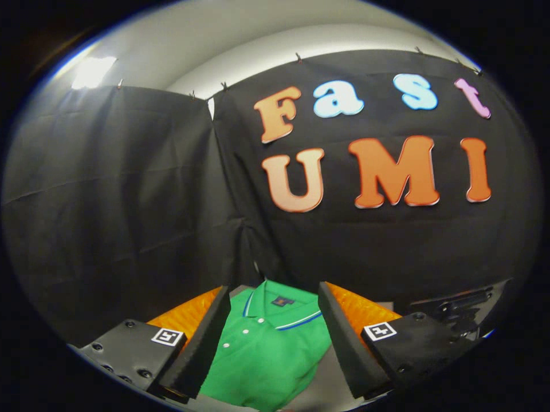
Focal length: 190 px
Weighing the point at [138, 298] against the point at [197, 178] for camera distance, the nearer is the point at [138, 298].
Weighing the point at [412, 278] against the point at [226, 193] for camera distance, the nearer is the point at [412, 278].
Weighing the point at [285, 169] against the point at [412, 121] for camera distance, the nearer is the point at [412, 121].
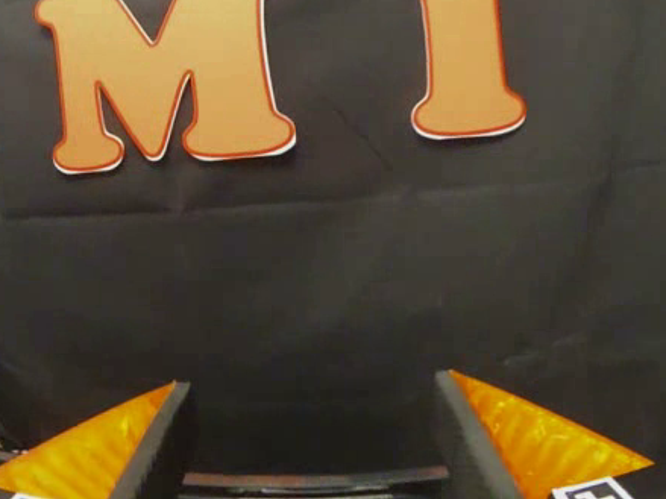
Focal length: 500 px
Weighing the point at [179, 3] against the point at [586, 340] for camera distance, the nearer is the point at [179, 3].
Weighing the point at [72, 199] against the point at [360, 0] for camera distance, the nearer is the point at [360, 0].
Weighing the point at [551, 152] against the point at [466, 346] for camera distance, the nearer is the point at [551, 152].
